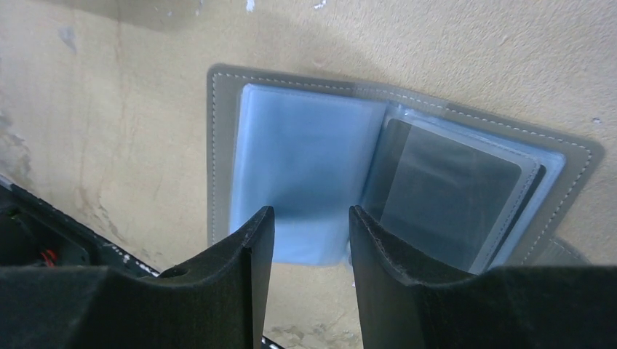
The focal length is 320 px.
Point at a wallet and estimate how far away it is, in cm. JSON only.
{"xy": [466, 177], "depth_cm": 13.6}
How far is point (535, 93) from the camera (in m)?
0.12
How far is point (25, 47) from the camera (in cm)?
23.7
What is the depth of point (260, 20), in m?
0.15
